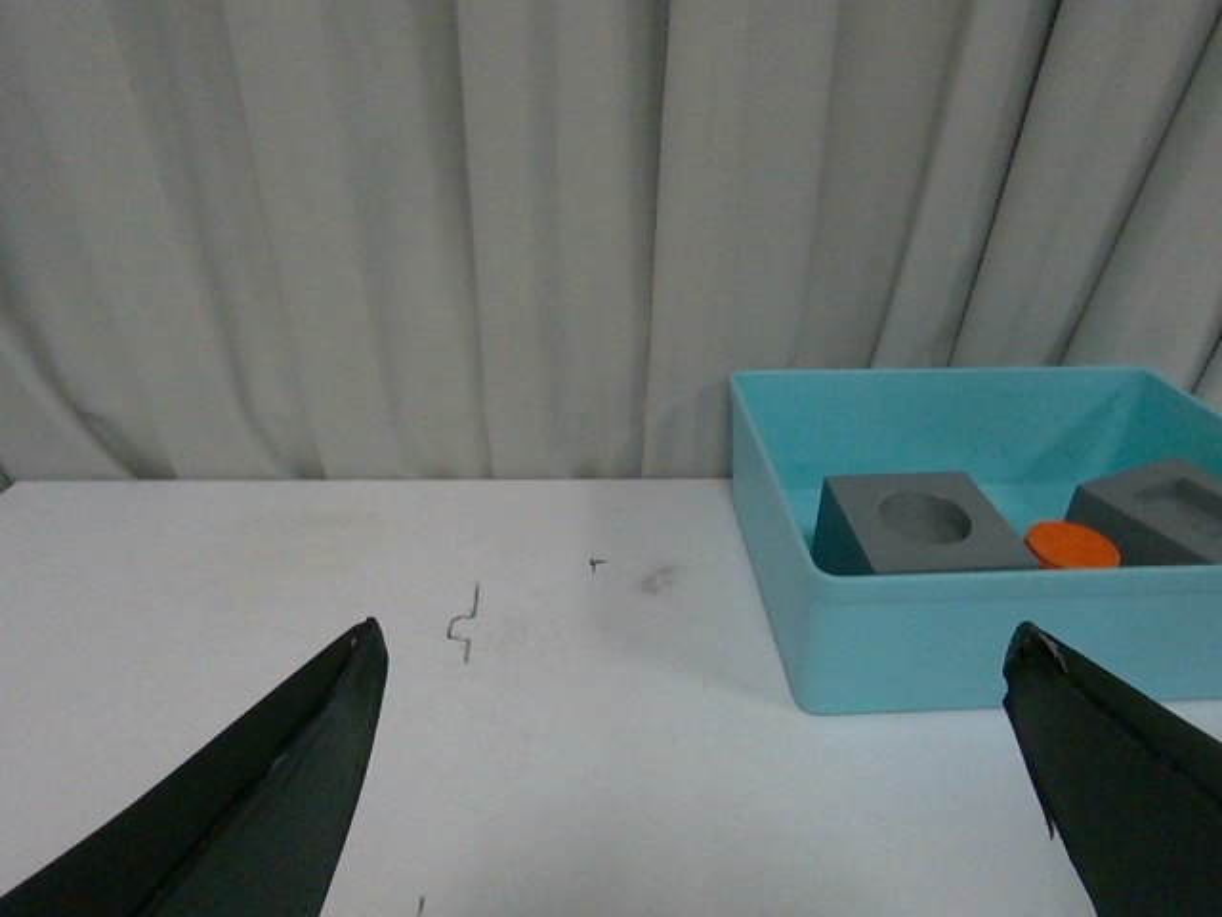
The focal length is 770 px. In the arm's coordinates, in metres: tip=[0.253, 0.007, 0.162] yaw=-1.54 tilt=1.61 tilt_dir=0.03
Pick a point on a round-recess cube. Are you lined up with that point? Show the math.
Round-recess cube: at (927, 526)
Spot straight below the gripper: below the image
Error right in the image ≈ 0.177 m
Error up in the image ≈ 0.290 m
Image right, in the arm's axes = (cos(yaw), sin(yaw)) = (cos(-1.54), sin(-1.54)) = (0.031, -1.000)
Image up, in the arm's axes = (-sin(yaw), cos(yaw)) = (1.000, 0.031)
Move = error right × image right + error up × image up = 0.177 × (0.031, -1.000) + 0.290 × (1.000, 0.031) = (0.295, -0.168) m
Goal = tip + move = (0.253, 0.007) + (0.295, -0.168) = (0.548, -0.161) m
Distance to move = √(0.295² + (-0.168)²) = 0.339 m
Lined up (within 0.02 m)? 0.339 ≥ 0.02, so no
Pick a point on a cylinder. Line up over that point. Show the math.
Cylinder: at (1070, 547)
Spot straight below the gripper: below the image
Error right in the image ≈ 0.244 m
Error up in the image ≈ 0.263 m
Image right, in the arm's axes = (cos(yaw), sin(yaw)) = (cos(-1.54), sin(-1.54)) = (0.031, -1.000)
Image up, in the arm's axes = (-sin(yaw), cos(yaw)) = (1.000, 0.031)
Move = error right × image right + error up × image up = 0.244 × (0.031, -1.000) + 0.263 × (1.000, 0.031) = (0.271, -0.236) m
Goal = tip + move = (0.253, 0.007) + (0.271, -0.236) = (0.524, -0.229) m
Distance to move = √(0.271² + (-0.236)²) = 0.359 m
Lined up to begin with (within 0.02 m)? 0.359 ≥ 0.02, so no
